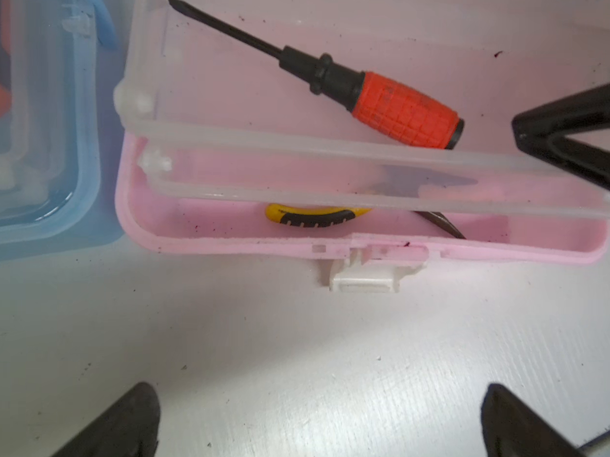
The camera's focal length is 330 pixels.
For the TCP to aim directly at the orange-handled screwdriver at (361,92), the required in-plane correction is 0.02 metres to the right and 0.07 metres up.
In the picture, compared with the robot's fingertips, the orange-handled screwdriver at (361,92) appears higher.
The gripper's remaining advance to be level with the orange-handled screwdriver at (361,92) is 0.10 metres.
